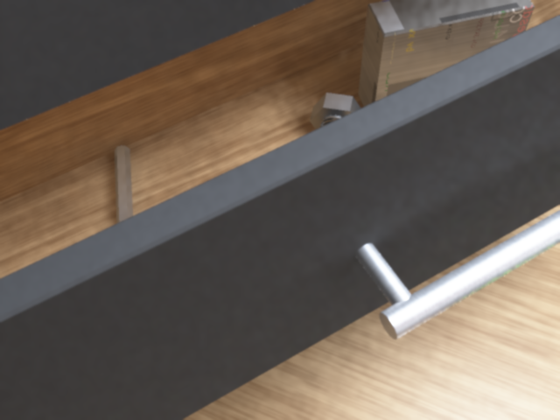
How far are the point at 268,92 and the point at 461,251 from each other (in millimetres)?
151

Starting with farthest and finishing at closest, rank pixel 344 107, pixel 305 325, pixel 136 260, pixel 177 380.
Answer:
1. pixel 344 107
2. pixel 305 325
3. pixel 177 380
4. pixel 136 260

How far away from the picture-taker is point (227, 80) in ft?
1.212

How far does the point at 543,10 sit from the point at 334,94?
0.170 m

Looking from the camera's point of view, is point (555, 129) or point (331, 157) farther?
point (555, 129)

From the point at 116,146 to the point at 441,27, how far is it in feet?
0.598

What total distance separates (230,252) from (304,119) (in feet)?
0.632

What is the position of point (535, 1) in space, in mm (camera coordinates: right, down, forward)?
(168, -137, 423)

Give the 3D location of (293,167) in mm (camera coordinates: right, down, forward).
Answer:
(4, -12, 183)

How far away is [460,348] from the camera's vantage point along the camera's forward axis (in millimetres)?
476

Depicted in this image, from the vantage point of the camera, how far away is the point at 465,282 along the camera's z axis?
0.233 metres

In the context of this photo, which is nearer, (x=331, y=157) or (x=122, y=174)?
(x=331, y=157)

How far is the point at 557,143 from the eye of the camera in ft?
0.886

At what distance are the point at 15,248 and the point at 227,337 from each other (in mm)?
150

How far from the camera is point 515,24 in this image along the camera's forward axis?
0.330 metres

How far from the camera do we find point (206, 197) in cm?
17.8

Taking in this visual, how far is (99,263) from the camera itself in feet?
0.551

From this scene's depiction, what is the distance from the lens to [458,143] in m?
0.220

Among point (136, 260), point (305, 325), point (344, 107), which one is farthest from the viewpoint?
point (344, 107)

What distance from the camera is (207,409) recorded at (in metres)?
0.456

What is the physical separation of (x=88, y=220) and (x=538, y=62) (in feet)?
0.763

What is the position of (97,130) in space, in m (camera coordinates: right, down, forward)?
(-0.098, -0.042, 0.346)
